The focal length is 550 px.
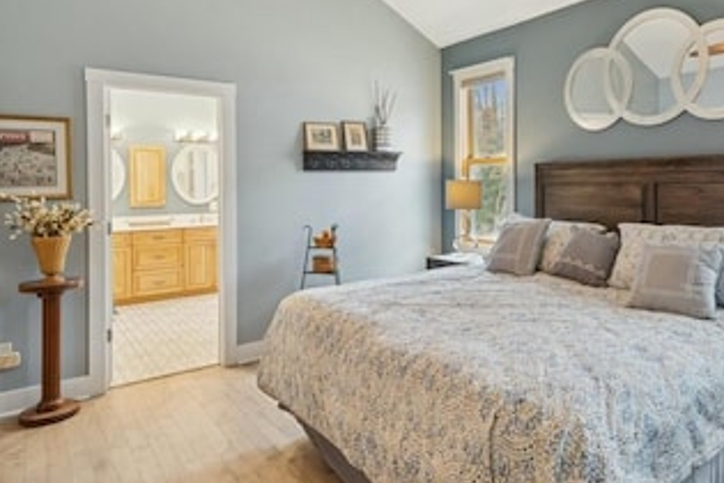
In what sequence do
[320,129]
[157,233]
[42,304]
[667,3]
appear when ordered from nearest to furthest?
[667,3] → [42,304] → [320,129] → [157,233]

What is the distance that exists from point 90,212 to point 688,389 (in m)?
3.68

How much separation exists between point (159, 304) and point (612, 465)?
249 inches

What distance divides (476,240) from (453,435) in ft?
11.5

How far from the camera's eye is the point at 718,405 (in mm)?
1827

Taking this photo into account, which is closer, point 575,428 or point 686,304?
point 575,428

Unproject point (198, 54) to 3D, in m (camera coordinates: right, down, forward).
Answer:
(-1.14, -1.42, 4.32)

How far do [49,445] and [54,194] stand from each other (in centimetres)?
149

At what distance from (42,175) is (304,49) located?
2.05 m

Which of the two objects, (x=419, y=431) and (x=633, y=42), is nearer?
(x=419, y=431)

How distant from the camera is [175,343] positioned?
5379 millimetres

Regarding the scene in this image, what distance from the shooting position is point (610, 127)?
3642 millimetres

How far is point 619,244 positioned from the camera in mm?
3087

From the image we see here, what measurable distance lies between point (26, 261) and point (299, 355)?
2126 mm

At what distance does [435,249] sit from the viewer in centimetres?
561

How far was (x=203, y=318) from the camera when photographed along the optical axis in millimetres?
6283

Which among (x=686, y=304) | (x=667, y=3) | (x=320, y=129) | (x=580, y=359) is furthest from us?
(x=320, y=129)

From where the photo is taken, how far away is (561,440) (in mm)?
1472

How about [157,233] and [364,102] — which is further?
[157,233]

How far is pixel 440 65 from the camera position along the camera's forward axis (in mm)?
5337

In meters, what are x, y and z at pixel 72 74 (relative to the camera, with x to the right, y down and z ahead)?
(-1.80, -1.12, 3.98)

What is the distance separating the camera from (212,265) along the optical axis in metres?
7.69

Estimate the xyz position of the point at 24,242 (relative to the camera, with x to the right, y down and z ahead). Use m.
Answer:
(-1.99, -0.04, 3.96)
